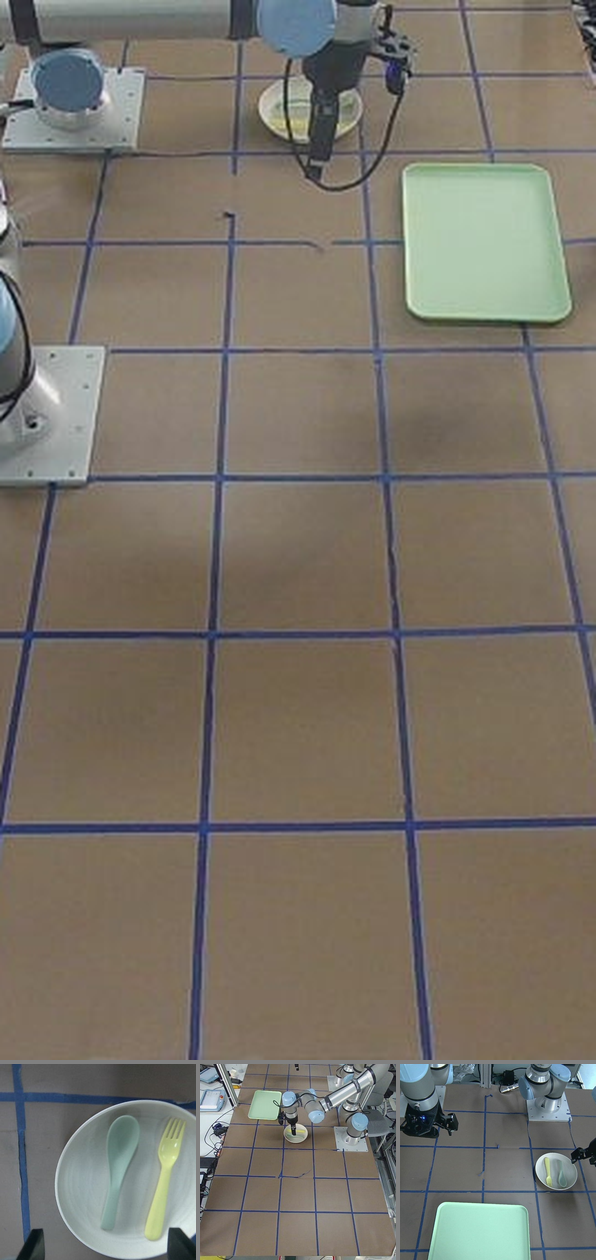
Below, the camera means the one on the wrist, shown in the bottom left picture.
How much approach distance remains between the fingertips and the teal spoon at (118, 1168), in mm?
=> About 135 mm, forward only.
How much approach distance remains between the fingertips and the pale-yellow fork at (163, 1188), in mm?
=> About 131 mm, forward only.
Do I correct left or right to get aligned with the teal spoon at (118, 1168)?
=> Looks like right.
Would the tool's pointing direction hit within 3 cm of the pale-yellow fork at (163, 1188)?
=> no
